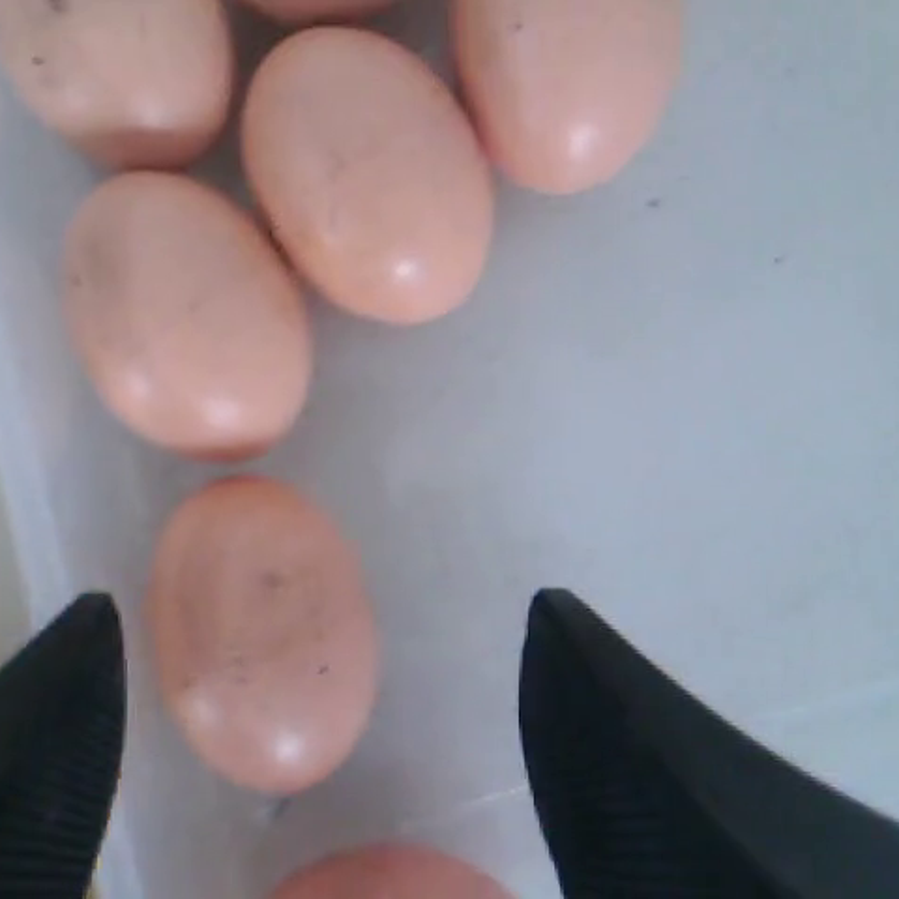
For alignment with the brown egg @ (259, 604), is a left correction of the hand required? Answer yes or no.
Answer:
Yes
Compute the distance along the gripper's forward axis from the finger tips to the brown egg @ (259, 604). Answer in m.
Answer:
0.036
